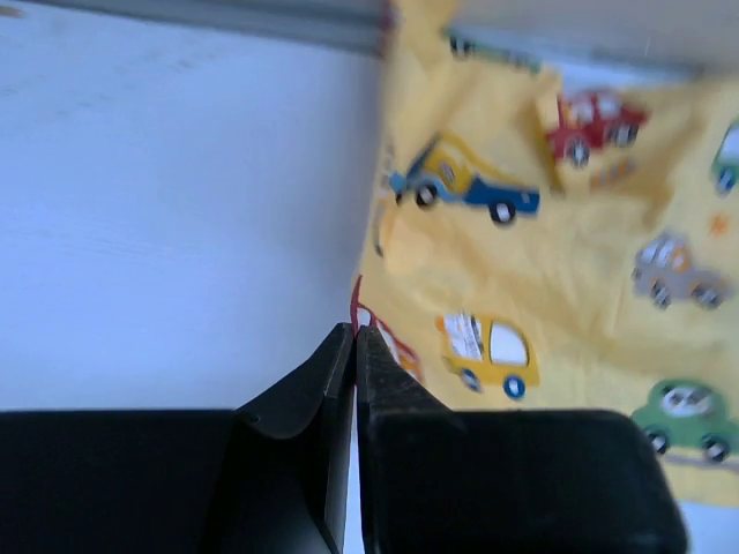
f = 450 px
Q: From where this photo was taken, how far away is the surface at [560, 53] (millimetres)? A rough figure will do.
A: 365
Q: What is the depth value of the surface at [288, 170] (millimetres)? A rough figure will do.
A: 342
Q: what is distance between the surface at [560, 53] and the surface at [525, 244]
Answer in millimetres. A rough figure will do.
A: 167
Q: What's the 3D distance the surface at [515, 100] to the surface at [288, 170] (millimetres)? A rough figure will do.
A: 187
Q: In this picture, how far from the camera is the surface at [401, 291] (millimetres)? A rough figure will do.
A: 321
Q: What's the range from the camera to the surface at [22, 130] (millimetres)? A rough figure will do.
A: 337
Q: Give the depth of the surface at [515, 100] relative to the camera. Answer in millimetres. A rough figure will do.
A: 355
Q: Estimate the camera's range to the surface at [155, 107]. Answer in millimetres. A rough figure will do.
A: 344
